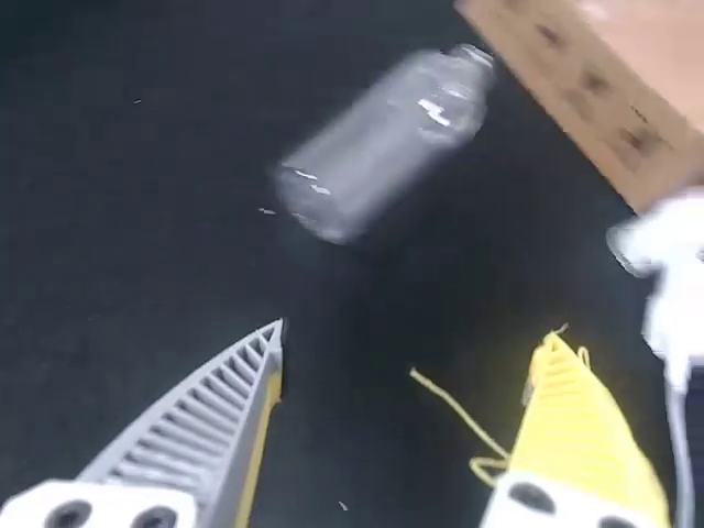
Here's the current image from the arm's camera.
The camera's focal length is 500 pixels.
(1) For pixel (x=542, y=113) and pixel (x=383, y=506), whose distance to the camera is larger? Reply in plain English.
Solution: Checking pixel (x=542, y=113) against pixel (x=383, y=506), the farther from the camera turns out to be pixel (x=542, y=113).
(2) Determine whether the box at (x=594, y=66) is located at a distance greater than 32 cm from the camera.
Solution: no
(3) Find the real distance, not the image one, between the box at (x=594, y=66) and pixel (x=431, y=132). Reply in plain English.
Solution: The Euclidean distance from the box at (x=594, y=66) to pixel (x=431, y=132) measures 7.1 cm.
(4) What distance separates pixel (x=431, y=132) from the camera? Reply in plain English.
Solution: The camera's distance to pixel (x=431, y=132) comes out to 23.6 cm.
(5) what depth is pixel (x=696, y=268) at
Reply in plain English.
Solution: The camera depth at pixel (x=696, y=268) is 20.5 cm.
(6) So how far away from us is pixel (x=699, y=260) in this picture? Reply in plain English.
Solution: Pixel (x=699, y=260) is at a depth of 20.5 cm.
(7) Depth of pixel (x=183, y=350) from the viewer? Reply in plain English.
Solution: Pixel (x=183, y=350) has a depth from the camera of 20.6 cm.
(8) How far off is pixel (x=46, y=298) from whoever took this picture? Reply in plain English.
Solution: Pixel (x=46, y=298) lies at roughly 21.4 cm from the camera.
